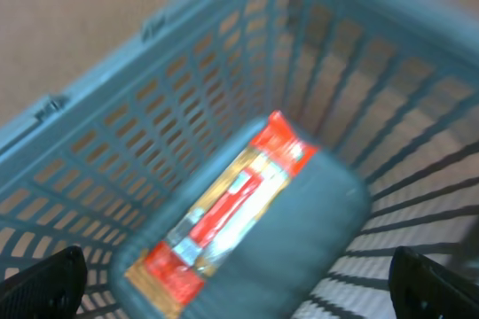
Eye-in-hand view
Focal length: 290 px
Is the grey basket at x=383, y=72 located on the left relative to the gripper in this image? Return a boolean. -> False
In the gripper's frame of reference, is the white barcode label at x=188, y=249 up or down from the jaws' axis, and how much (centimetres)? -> 19.4 cm down
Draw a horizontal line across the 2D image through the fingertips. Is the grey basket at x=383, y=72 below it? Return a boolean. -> False
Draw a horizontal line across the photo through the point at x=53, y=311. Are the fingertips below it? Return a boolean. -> False
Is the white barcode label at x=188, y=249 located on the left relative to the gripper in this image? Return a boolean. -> True
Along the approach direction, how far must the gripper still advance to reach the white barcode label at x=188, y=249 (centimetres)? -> 21.2 cm
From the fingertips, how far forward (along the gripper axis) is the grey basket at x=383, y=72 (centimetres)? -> 21.8 cm
